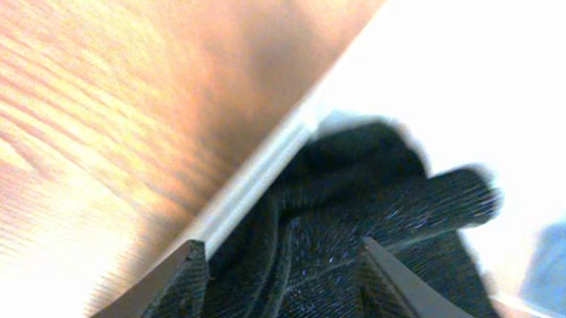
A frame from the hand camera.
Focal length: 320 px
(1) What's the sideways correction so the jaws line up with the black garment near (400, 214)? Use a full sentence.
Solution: The side-to-side move that centers the gripper on the black garment near (400, 214) is 8.8 cm right.
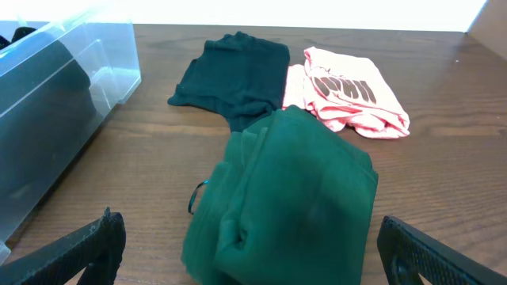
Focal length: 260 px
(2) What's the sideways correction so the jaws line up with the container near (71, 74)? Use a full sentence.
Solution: The side-to-side move that centers the gripper on the container near (71, 74) is 17.5 cm left.
